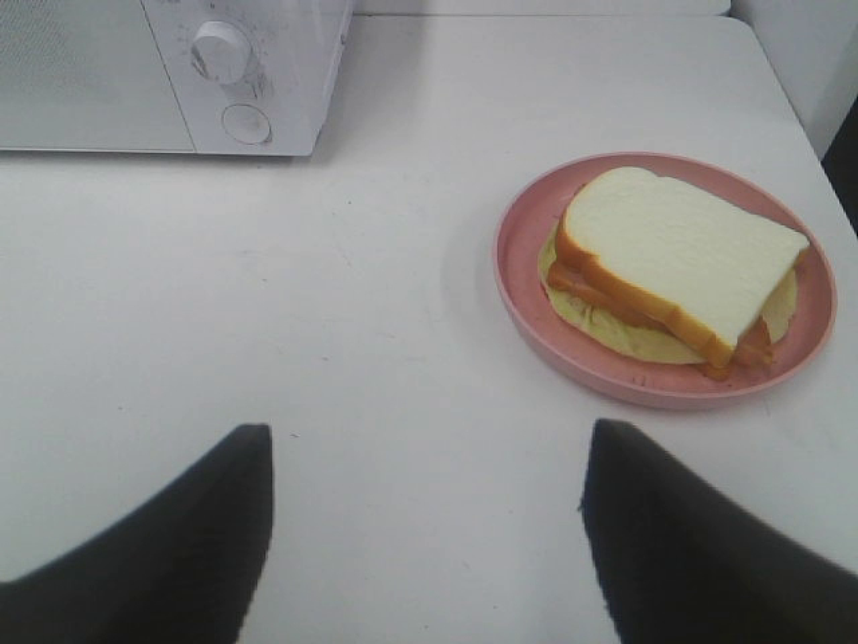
Query: Is the gripper lined up with the plate @ (526, 287) to within 50 millimetres?
1) Yes
2) No
Result: 2)
Query: How far in front of the tool tip does the sandwich @ (673, 262) sit along the approach axis, ignoring sideways offset?
1) 138 millimetres
2) 268 millimetres
Result: 2)
Query: How far away does the plate @ (526, 287) sit from the point where this was shot?
1) 211 millimetres
2) 102 millimetres
3) 437 millimetres
Result: 3)
